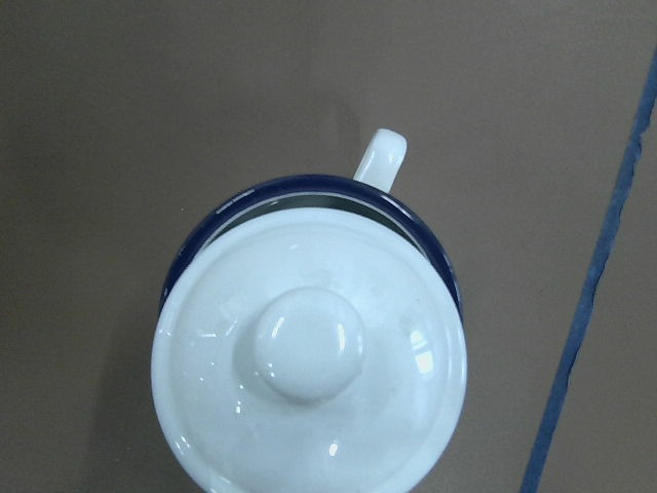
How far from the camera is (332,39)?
0.858ft

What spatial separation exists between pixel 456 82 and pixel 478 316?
0.437 ft

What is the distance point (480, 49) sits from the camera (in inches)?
10.37

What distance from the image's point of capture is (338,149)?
0.27 meters

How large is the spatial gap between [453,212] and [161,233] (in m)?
0.17

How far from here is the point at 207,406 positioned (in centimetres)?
14.3

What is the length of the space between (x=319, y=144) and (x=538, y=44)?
0.437 ft

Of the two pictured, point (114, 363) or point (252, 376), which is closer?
point (252, 376)

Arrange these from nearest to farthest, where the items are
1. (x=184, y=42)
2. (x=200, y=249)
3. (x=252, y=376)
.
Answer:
(x=252, y=376)
(x=200, y=249)
(x=184, y=42)

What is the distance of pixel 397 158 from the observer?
19.8 centimetres

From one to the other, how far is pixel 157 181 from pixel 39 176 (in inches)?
2.57

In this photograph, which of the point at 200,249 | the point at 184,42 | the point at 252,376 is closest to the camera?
the point at 252,376

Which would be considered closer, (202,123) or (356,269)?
(356,269)

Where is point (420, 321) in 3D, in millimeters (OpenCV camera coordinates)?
(28, 22, 145)

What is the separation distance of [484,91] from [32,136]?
25.1 centimetres

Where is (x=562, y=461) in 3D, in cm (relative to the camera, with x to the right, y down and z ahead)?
(13.9, 12.7, 28.3)

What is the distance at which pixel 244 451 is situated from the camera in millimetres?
140

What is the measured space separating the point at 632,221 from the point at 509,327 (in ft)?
0.30

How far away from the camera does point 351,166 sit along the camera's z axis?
267 millimetres

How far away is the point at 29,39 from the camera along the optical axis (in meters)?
0.26

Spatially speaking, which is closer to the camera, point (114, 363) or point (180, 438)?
point (180, 438)

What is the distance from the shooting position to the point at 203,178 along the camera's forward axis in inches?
10.48

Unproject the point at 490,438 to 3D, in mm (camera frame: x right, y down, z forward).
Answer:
(96, 112, 281)
